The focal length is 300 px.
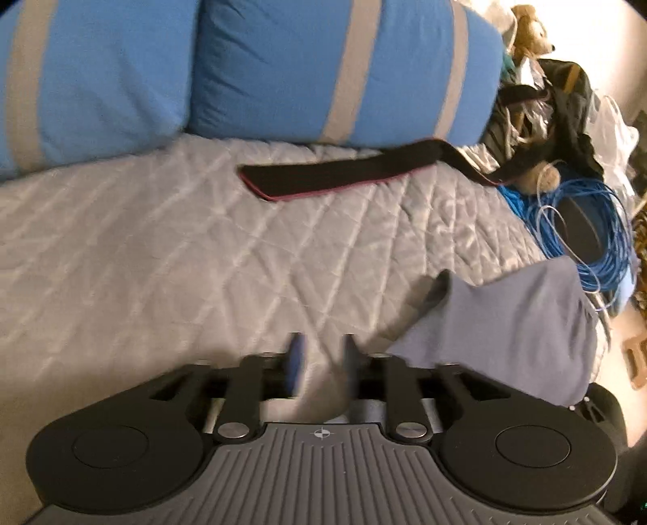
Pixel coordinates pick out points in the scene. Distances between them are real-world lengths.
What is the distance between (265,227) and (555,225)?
2.195ft

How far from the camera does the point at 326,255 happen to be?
0.955 feet

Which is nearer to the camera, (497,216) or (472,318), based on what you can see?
(472,318)

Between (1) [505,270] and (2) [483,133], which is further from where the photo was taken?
(2) [483,133]

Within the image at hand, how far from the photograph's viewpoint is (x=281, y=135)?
360mm

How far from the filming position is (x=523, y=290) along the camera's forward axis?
0.32 meters

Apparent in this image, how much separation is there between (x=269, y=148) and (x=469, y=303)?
0.957ft

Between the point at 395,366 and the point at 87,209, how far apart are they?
0.938 feet

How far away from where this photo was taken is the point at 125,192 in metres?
0.24

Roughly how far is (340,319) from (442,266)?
6.45 inches

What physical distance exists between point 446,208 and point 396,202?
85mm

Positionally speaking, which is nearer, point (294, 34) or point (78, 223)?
point (78, 223)

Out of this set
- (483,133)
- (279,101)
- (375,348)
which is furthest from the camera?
(483,133)

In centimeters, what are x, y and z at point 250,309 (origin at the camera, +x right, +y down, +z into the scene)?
(-5.2, 2.7, 22.0)

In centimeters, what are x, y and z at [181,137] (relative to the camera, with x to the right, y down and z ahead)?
(-16.5, -16.0, 30.6)

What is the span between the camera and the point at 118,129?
23.7 cm

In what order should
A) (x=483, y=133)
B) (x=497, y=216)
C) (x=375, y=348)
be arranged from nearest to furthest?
(x=375, y=348) < (x=497, y=216) < (x=483, y=133)

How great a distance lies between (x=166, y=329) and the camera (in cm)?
18.0

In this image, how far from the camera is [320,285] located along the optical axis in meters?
0.27

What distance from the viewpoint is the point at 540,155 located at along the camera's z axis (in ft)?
1.68

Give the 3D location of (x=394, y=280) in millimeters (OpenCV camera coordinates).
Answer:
(76, 8, 301)

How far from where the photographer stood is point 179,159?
11.22 inches

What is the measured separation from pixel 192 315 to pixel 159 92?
0.24 meters
